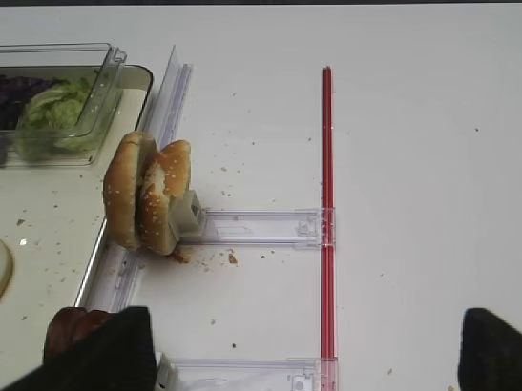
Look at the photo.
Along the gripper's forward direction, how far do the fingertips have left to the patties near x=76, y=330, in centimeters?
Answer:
13.9 centimeters forward.
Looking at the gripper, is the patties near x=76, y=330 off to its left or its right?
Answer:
I'd say left.
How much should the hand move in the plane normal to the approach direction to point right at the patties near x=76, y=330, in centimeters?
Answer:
It's 13.8 centimeters left and 9.4 centimeters down.
